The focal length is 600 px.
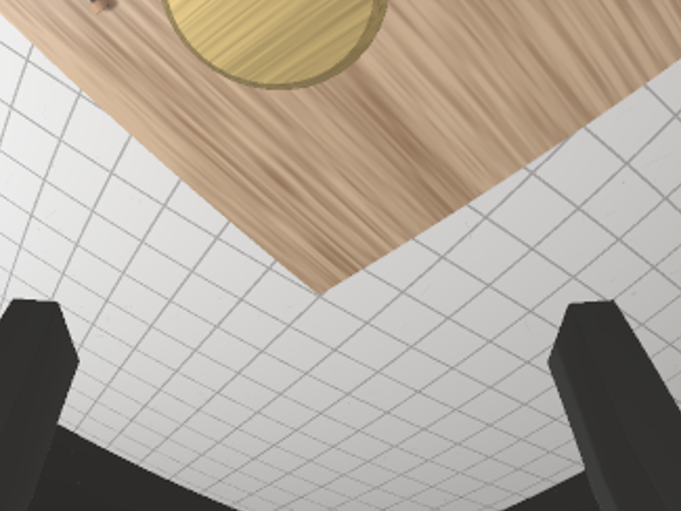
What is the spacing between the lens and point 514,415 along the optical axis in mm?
468

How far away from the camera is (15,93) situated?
1.044 ft

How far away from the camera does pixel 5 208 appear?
0.383 metres

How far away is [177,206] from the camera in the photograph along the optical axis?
1.182 ft

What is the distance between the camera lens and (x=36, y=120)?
1.082 feet

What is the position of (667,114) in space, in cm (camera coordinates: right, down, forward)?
(17.6, -7.0, 28.2)

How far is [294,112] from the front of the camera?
30.7cm

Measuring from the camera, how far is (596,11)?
0.251 metres

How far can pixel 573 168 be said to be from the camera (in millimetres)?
312

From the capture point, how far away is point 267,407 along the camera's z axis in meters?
0.494
